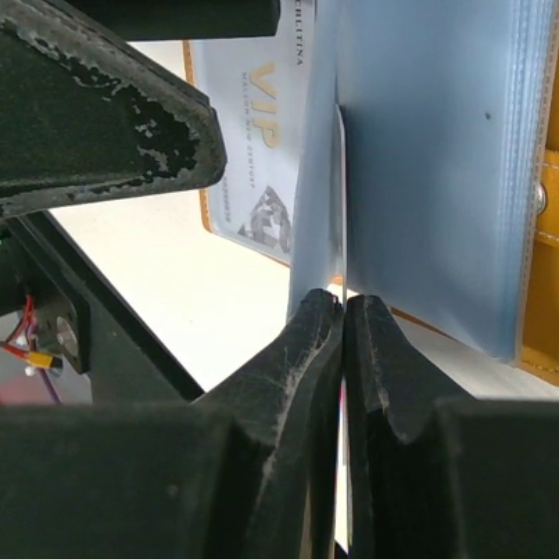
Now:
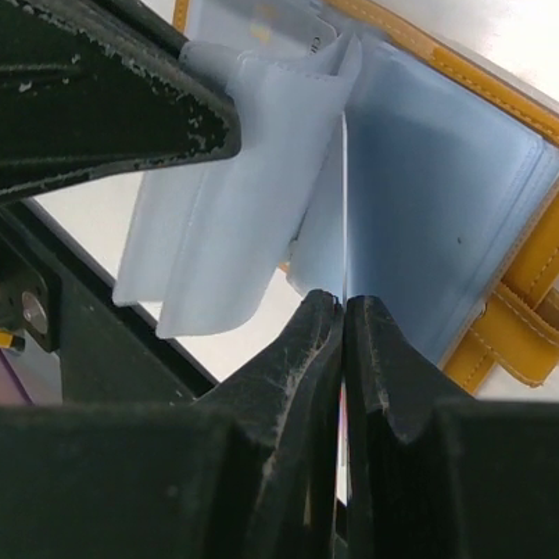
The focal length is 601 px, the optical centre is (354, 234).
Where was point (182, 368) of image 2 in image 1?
[190, 393]
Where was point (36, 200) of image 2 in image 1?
[68, 231]
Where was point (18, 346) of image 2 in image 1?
[58, 367]
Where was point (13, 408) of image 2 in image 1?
on the gripper
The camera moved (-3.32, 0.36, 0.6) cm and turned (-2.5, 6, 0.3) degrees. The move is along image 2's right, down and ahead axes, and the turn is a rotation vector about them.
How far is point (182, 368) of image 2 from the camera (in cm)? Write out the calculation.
Same point in image 1: (190, 393)
Lens distortion: small
Without the rotation = (190, 393) rotated by (2.5, -6, -0.3) degrees = (123, 371)
Shift in x = 123 - 182 = -59 px
Pixels from centre = 123 - 354 = -231 px
Depth = (focal length * move right - pixels from centre * move ahead) / shift = (601 * (-3.32) - (-231) * 0.6) / (-59) = (-1995.32 - (-138.6)) / (-59) = -1856.72 / (-59) = 31.5 cm
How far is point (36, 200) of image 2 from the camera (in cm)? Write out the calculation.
Same point in image 1: (68, 231)
Lens distortion: small
Without the rotation = (68, 231) rotated by (2.5, -6, -0.3) degrees = (-14, 206)
Shift in x = -14 - 36 = -50 px
Pixels from centre = -14 - 354 = -368 px
Depth = (focal length * move right - pixels from centre * move ahead) / shift = (601 * (-3.32) - (-368) * 0.6) / (-50) = (-1995.32 - (-220.8)) / (-50) = -1774.52 / (-50) = 35.5 cm
